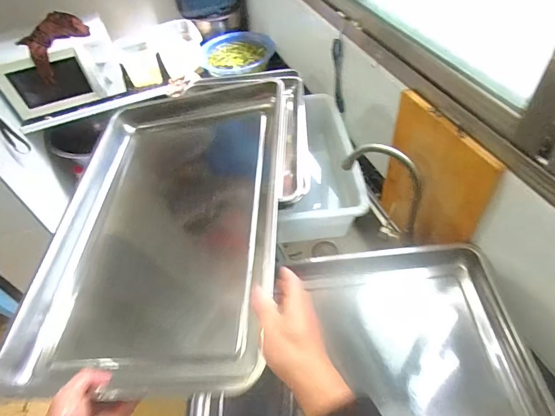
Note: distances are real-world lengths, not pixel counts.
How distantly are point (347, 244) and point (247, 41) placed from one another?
84.6 cm

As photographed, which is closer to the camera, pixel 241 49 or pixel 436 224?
pixel 436 224

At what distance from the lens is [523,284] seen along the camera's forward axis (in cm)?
66.3

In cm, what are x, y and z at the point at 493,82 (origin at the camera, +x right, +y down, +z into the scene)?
(35.2, -20.4, 60.4)

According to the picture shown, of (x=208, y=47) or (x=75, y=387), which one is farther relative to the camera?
(x=208, y=47)

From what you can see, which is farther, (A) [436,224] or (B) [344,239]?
(B) [344,239]

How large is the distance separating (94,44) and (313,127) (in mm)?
758

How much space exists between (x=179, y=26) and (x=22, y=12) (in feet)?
1.67

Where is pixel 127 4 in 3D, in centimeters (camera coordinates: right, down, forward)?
(-52.8, -72.0, 131.1)

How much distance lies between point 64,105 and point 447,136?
1238 millimetres

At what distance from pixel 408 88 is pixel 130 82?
3.369 feet

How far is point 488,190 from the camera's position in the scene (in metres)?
0.66

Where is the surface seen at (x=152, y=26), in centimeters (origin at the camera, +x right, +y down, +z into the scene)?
(-47.1, -68.4, 139.7)

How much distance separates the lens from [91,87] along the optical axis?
4.140 ft

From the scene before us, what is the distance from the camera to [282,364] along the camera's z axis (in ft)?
1.15

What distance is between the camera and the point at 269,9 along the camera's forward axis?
1.28m

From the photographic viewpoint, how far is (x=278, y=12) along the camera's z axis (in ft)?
3.95

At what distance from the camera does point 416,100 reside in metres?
0.74

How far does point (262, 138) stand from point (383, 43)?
0.37 metres

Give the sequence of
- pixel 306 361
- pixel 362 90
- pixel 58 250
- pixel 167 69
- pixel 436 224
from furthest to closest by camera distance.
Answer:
1. pixel 167 69
2. pixel 362 90
3. pixel 436 224
4. pixel 58 250
5. pixel 306 361

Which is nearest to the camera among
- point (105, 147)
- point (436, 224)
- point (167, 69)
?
point (105, 147)

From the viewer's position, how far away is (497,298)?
69.8cm

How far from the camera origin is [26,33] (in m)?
1.12
